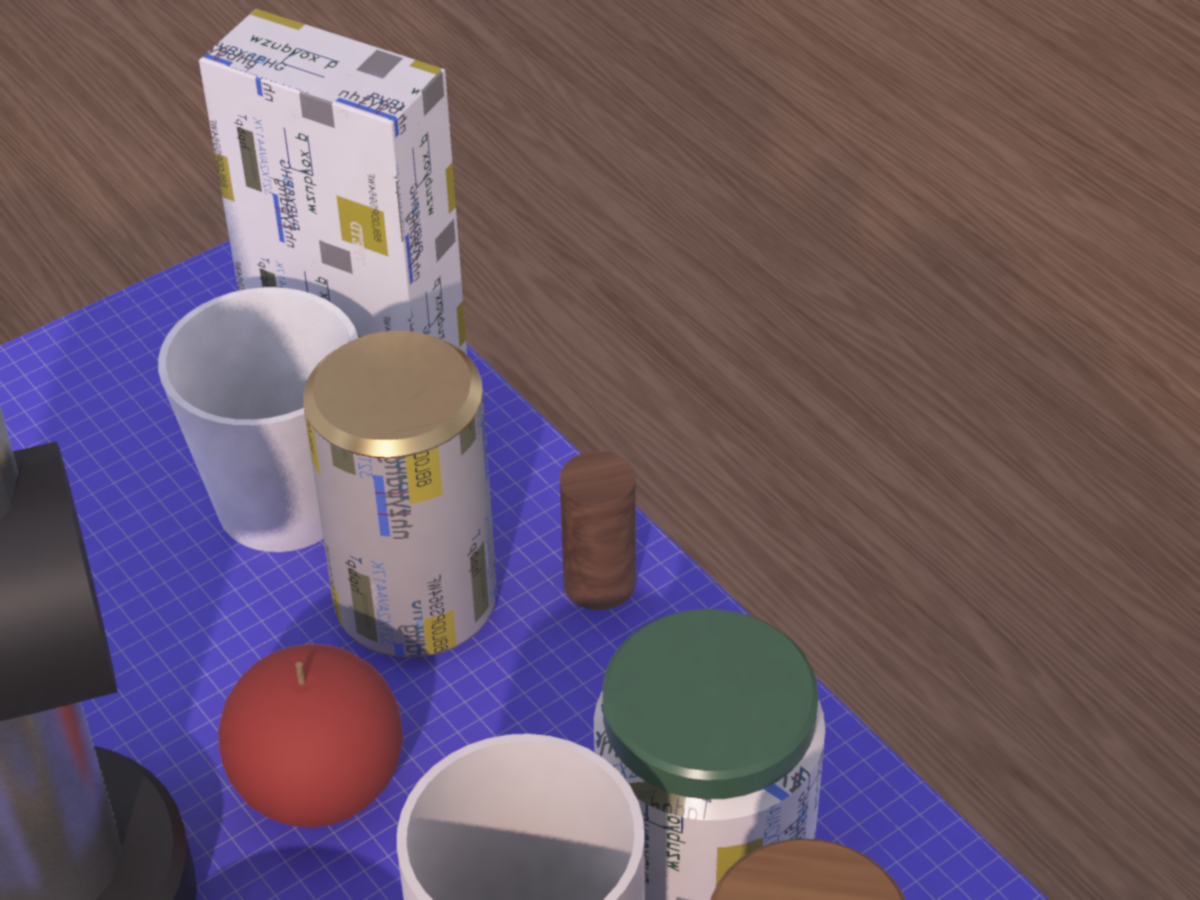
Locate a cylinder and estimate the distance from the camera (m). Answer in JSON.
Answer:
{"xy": [598, 529], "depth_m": 0.883}

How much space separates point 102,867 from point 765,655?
0.782 ft

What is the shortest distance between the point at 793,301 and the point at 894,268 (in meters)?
0.103

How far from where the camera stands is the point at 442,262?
93.8 centimetres

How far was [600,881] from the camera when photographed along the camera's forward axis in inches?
30.49

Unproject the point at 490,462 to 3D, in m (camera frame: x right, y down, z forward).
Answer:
(-0.047, 0.005, 0.977)

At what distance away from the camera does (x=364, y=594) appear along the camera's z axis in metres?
0.875

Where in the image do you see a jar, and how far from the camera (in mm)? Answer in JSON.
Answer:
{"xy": [712, 743], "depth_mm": 747}

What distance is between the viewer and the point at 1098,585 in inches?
70.27

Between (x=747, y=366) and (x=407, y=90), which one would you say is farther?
(x=747, y=366)

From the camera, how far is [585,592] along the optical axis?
911 mm

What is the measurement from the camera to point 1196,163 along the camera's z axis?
7.050ft

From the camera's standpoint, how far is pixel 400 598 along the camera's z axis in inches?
34.30

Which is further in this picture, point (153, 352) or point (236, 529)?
point (153, 352)

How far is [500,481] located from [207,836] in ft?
0.681

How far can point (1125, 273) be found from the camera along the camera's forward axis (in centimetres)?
204.1

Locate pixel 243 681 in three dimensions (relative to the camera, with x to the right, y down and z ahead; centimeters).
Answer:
(-12.9, 8.4, 82.6)

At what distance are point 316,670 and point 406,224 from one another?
0.187 m

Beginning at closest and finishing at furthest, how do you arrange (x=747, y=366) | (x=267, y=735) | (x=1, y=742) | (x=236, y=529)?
(x=1, y=742)
(x=267, y=735)
(x=236, y=529)
(x=747, y=366)
